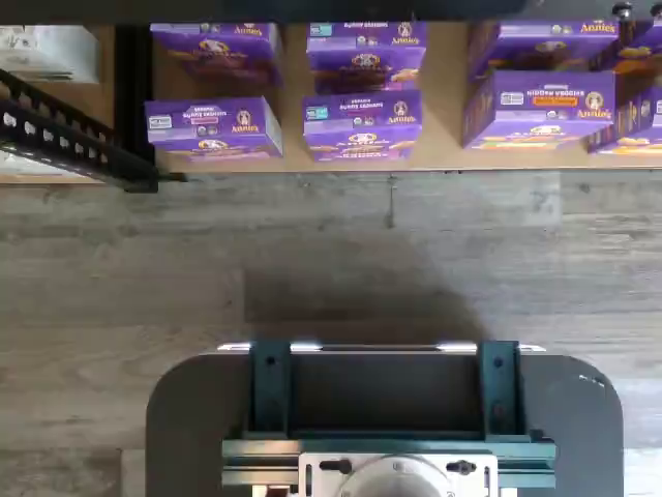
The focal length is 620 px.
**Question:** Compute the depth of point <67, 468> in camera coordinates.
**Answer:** About 1017 mm.

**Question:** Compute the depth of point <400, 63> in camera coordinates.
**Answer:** About 773 mm.

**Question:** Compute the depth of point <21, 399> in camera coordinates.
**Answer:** About 1020 mm.

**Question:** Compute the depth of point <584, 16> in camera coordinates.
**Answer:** About 333 mm.

